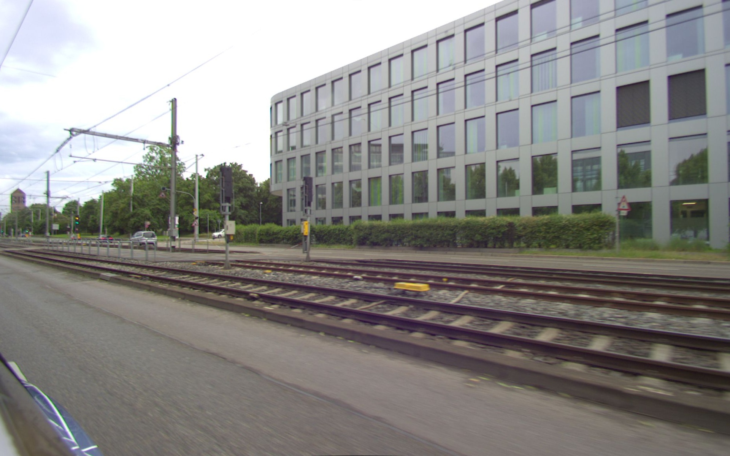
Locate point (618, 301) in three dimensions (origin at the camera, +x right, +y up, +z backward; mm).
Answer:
(4583, -1281, -6723)

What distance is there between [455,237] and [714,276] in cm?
1338

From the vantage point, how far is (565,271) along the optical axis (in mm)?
12567

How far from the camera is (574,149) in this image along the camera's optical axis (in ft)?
81.4

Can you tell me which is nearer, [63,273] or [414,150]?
[63,273]

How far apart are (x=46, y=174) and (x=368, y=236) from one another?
198 ft

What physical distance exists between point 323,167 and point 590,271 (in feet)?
121

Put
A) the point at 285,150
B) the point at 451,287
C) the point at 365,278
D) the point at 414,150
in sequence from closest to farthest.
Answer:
the point at 451,287
the point at 365,278
the point at 414,150
the point at 285,150

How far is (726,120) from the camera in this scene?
20061 millimetres

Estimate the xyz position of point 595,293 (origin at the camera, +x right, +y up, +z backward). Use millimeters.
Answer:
(5081, -1394, -8166)

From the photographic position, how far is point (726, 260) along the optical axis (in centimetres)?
1482

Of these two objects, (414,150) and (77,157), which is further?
(414,150)

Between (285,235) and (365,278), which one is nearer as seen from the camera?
(365,278)

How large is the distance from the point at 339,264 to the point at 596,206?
1761 cm

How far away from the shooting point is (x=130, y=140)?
24663 millimetres

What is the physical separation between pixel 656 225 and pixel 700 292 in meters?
17.0

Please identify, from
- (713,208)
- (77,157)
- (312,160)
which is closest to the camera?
(713,208)

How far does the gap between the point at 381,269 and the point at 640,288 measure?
7676 millimetres

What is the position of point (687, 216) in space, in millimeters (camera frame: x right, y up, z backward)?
(18398, 584, -21260)

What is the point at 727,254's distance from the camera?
16.5 meters

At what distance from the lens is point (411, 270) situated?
46.0ft

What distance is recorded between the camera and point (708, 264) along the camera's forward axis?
48.4ft

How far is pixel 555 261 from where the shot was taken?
17.0 metres
